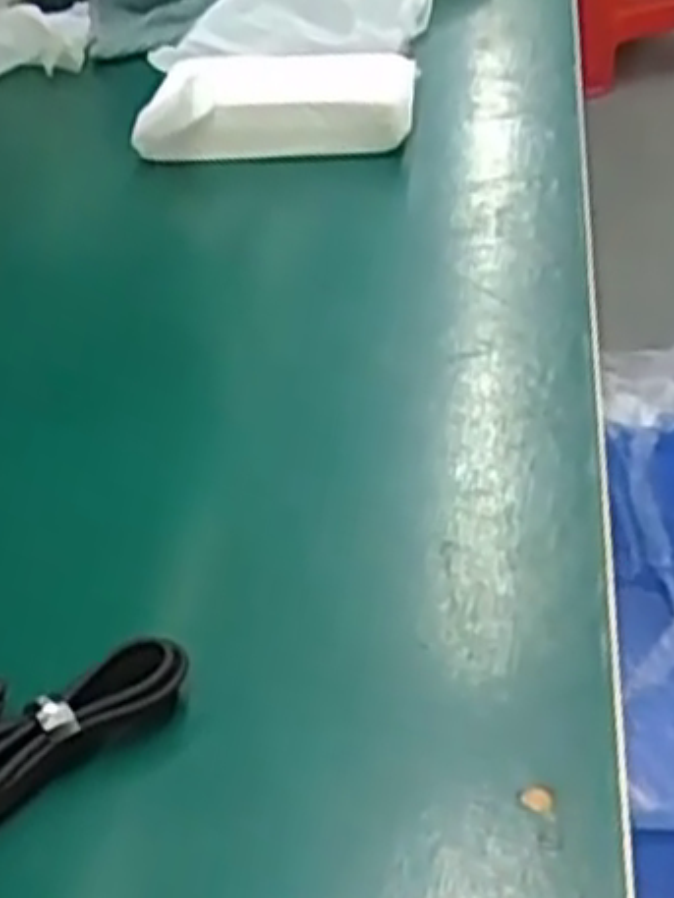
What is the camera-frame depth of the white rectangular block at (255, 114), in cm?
86.0
